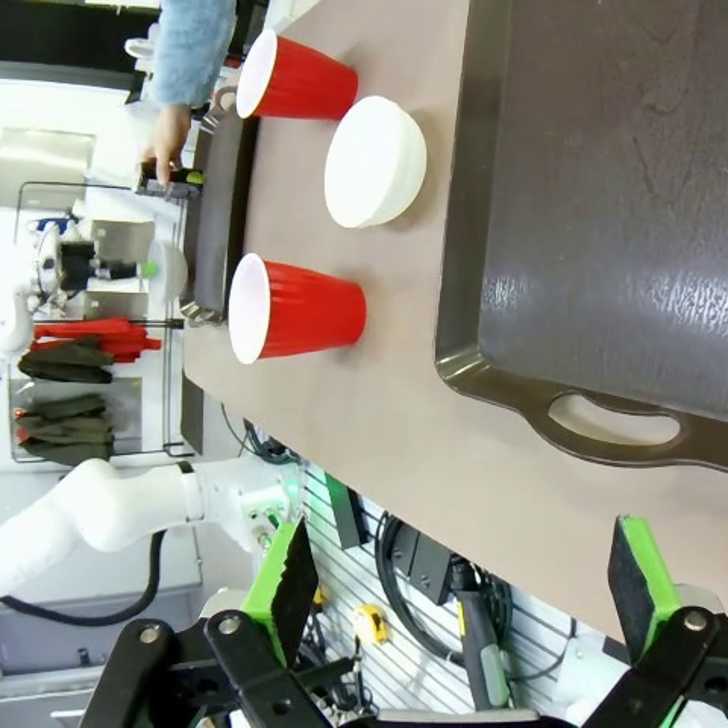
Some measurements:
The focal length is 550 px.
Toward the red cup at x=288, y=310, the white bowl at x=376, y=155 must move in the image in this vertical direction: down.
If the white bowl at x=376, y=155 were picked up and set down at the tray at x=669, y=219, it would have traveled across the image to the right.
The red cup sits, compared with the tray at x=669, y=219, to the left in the photo.
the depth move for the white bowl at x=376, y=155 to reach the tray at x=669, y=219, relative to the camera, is closer
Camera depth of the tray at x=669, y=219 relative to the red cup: closer.
